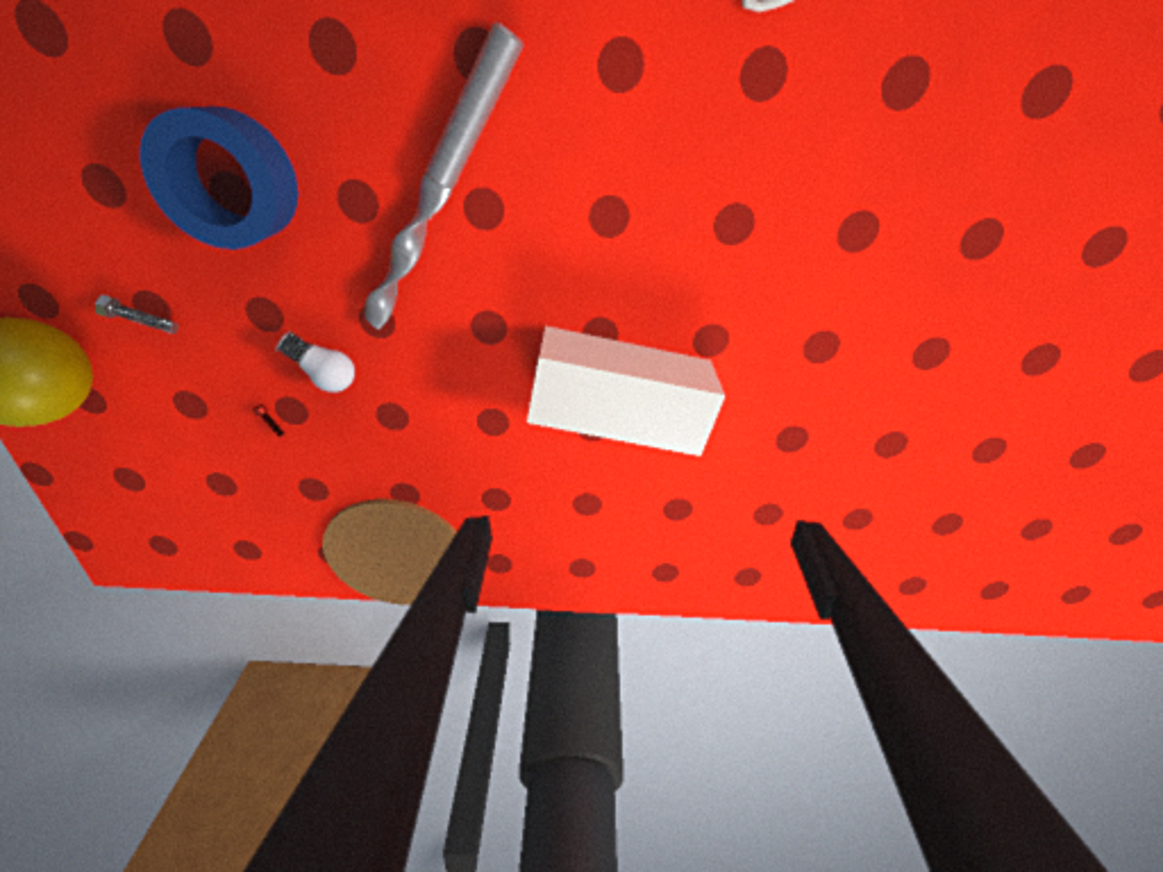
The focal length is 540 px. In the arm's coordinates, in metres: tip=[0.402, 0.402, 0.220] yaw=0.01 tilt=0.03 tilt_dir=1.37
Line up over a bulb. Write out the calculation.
Bulb: pixel (319, 362)
Spot straight below the gripper: (617, 297)
Error right in the image ≈ -0.139 m
Error up in the image ≈ -0.025 m
Image right, in the arm's axes = (cos(yaw), sin(yaw)) = (cos(0.01), sin(0.01)) = (1.000, 0.010)
Image up, in the arm's axes = (-sin(yaw), cos(yaw)) = (-0.010, 1.000)
Move = error right × image right + error up × image up = -0.139 × (1.000, 0.010) + (-0.025) × (-0.010, 1.000) = (-0.139, -0.026) m
New position = tip + move = (0.402, 0.402) + (-0.139, -0.026) = (0.263, 0.376) m
Distance to move = √((-0.139)² + (-0.026)²) = 0.141 m
Lined up before the move (within 0.02 m)? 0.141 ≥ 0.02, so no
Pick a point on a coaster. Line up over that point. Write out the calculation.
Coaster: pixel (387, 548)
Spot straight below the gripper: (617, 297)
Error right in the image ≈ -0.139 m
Error up in the image ≈ -0.158 m
Image right, in the arm's axes = (cos(yaw), sin(yaw)) = (cos(0.01), sin(0.01)) = (1.000, 0.010)
Image up, in the arm's axes = (-sin(yaw), cos(yaw)) = (-0.010, 1.000)
Move = error right × image right + error up × image up = -0.139 × (1.000, 0.010) + (-0.158) × (-0.010, 1.000) = (-0.137, -0.159) m
New position = tip + move = (0.402, 0.402) + (-0.137, -0.159) = (0.265, 0.243) m
Distance to move = √((-0.137)² + (-0.159)²) = 0.210 m
Lined up before the move (within 0.02 m)? 0.210 ≥ 0.02, so no
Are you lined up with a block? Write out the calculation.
Block: pixel (625, 391)
Spot straight below the gripper: (617, 297)
Error right in the image ≈ 0.004 m
Error up in the image ≈ -0.030 m
Image right, in the arm's axes = (cos(yaw), sin(yaw)) = (cos(0.01), sin(0.01)) = (1.000, 0.010)
Image up, in the arm's axes = (-sin(yaw), cos(yaw)) = (-0.010, 1.000)
Move = error right × image right + error up × image up = 0.004 × (1.000, 0.010) + (-0.030) × (-0.010, 1.000) = (0.004, -0.030) m
New position = tip + move = (0.402, 0.402) + (0.004, -0.030) = (0.406, 0.372) m
Distance to move = √(0.004² + (-0.030)²) = 0.030 m
Lined up (within 0.02 m)? 0.030 ≥ 0.02, so no
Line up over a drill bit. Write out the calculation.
Drill bit: pixel (448, 162)
Spot straight below the gripper: (617, 297)
Error right in the image ≈ -0.067 m
Error up in the image ≈ 0.058 m
Image right, in the arm's axes = (cos(yaw), sin(yaw)) = (cos(0.01), sin(0.01)) = (1.000, 0.010)
Image up, in the arm's axes = (-sin(yaw), cos(yaw)) = (-0.010, 1.000)
Move = error right × image right + error up × image up = -0.067 × (1.000, 0.010) + 0.058 × (-0.010, 1.000) = (-0.068, 0.057) m
New position = tip + move = (0.402, 0.402) + (-0.068, 0.057) = (0.334, 0.459) m
Distance to move = √((-0.068)² + 0.057²) = 0.089 m
Lined up before the move (within 0.02 m)? 0.089 ≥ 0.02, so no
